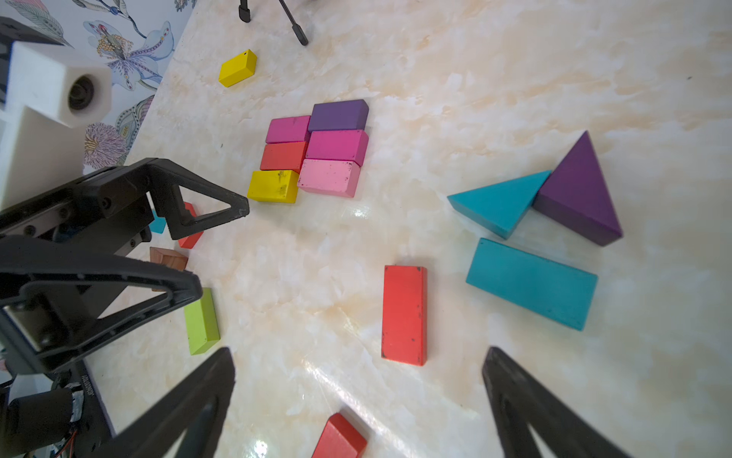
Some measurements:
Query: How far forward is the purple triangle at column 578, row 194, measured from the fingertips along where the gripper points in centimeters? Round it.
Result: Approx. 7 centimetres
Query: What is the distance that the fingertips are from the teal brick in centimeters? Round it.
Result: Approx. 12 centimetres
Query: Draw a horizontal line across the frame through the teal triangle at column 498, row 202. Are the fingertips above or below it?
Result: Below
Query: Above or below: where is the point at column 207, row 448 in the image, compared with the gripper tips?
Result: Below
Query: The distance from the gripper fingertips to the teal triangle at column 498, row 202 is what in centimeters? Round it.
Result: Approx. 12 centimetres
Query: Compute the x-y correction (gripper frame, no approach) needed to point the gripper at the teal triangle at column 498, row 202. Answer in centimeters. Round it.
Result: Right: 8 centimetres, then up: 3 centimetres
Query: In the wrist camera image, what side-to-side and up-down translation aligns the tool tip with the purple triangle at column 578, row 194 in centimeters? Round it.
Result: Right: 12 centimetres, then up: 4 centimetres
